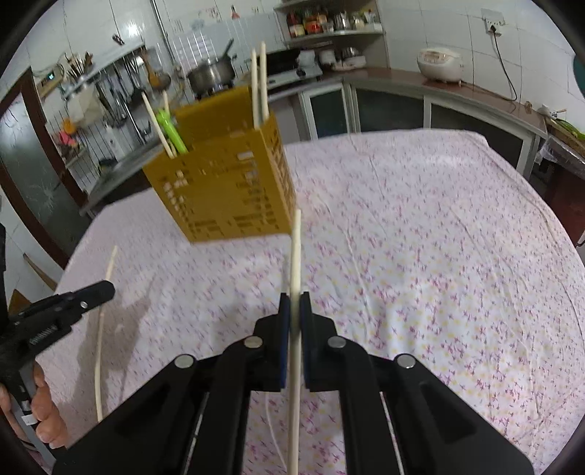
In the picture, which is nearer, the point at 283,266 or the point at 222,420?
the point at 222,420

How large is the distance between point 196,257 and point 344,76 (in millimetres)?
1298

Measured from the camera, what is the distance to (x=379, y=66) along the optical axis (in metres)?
1.24

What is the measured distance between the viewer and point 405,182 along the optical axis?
0.28 meters

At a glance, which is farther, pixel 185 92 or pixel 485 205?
pixel 185 92

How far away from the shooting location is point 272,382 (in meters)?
0.06

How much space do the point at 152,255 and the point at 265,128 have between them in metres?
0.25

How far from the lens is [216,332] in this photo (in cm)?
19.8

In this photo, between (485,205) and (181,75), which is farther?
(181,75)

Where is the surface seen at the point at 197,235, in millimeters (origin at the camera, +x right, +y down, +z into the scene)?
(-129, -7, 284)

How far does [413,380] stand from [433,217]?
23.3cm

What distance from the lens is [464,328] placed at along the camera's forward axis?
0.467ft

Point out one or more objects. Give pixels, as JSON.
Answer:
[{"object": "rice cooker", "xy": [440, 64]}]

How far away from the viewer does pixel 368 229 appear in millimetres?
244

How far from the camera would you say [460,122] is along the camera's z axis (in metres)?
0.66

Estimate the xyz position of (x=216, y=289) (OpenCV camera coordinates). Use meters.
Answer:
(-0.083, 0.054, 0.233)

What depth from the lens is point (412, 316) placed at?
0.17 metres

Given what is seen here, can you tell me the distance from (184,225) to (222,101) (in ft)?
0.54
